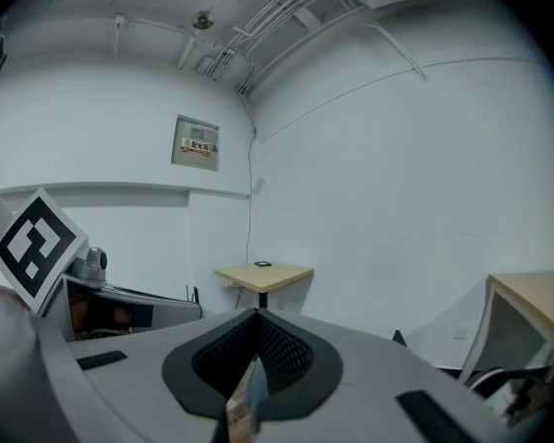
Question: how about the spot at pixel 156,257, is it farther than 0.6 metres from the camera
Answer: Yes

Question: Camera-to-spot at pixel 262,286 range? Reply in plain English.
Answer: In camera coordinates, the spot at pixel 262,286 has a depth of 0.71 metres.

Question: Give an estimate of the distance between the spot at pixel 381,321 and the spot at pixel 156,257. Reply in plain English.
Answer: The real-world distance between the spot at pixel 381,321 and the spot at pixel 156,257 is approximately 1.64 metres.

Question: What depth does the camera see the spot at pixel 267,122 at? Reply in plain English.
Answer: In this image, the depth of the spot at pixel 267,122 is roughly 1.41 metres.

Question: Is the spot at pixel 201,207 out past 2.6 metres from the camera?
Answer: No

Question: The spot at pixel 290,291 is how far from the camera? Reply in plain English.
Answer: In this image, the depth of the spot at pixel 290,291 is roughly 1.23 metres.

